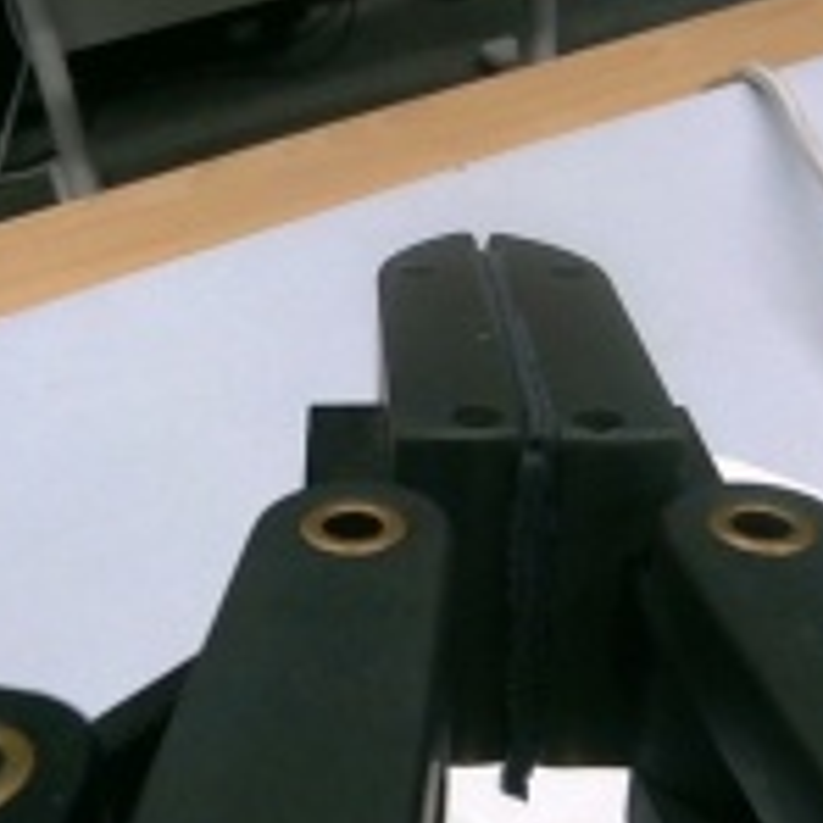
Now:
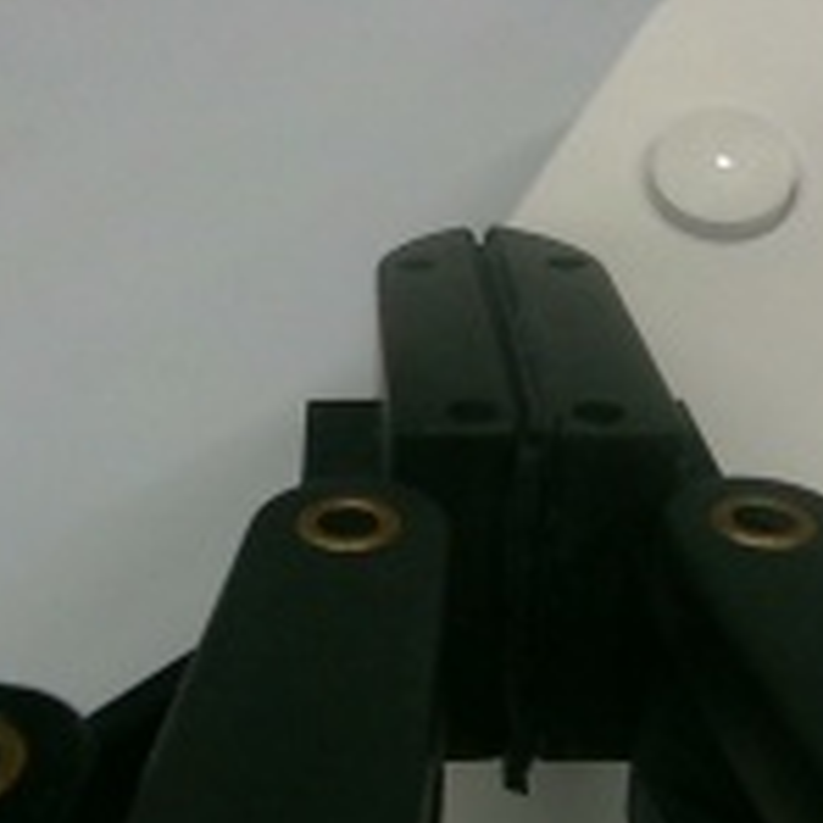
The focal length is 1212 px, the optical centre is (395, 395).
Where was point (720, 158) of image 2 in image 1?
hidden
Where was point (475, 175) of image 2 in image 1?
hidden
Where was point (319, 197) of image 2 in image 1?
hidden
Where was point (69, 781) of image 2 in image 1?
on the gripper
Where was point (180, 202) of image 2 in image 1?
hidden
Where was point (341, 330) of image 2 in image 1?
hidden
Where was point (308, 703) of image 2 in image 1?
on the gripper
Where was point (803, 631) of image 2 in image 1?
on the gripper
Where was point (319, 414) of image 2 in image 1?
on the gripper
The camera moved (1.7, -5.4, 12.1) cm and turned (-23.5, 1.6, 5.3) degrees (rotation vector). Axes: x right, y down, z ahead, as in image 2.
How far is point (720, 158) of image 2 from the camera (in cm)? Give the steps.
Match in image 1: hidden, so can't triangulate
Depth by eye ~ 12.4 cm
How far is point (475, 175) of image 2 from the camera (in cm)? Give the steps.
Match in image 1: hidden, so can't triangulate
Depth by eye ~ 16.7 cm
